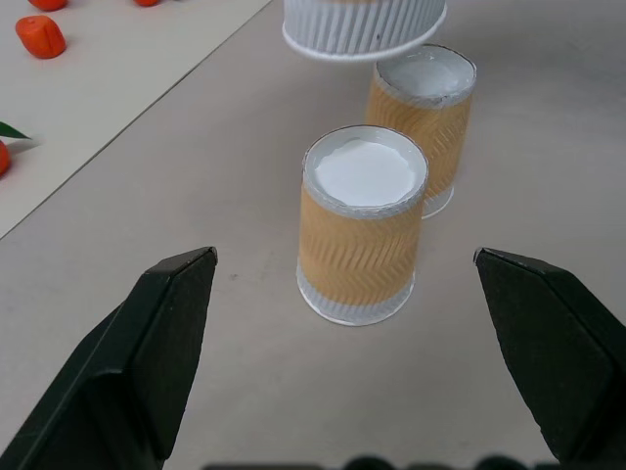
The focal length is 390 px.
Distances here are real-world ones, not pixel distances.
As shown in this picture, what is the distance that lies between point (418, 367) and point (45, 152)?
31.2cm

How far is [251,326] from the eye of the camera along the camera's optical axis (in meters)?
0.21

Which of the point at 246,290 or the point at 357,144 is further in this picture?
the point at 246,290

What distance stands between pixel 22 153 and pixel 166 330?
0.32 m

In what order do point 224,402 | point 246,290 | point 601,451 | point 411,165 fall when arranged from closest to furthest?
1. point 601,451
2. point 411,165
3. point 224,402
4. point 246,290

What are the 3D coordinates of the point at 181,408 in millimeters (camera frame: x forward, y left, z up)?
(77, 27, -35)

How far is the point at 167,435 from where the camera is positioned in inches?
2.76

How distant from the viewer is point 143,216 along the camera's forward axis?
10.07 inches

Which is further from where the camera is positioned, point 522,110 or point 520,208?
point 522,110

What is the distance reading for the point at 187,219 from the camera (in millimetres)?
252

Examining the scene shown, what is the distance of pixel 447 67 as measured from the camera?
196 mm

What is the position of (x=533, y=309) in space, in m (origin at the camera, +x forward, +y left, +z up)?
(0.077, -0.044, -0.015)

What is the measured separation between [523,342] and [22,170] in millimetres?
343

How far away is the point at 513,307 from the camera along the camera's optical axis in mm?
85

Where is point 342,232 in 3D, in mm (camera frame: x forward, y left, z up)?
(155, -11, 2)

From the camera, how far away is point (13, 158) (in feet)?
0.97

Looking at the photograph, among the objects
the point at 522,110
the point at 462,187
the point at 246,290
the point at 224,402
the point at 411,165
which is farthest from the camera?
the point at 522,110

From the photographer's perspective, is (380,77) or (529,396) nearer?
(529,396)

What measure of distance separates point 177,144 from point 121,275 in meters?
0.12

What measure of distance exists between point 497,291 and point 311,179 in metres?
0.09

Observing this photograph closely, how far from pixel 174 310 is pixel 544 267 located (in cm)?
7.5

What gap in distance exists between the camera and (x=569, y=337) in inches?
2.65

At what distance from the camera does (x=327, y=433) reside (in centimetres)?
17.5
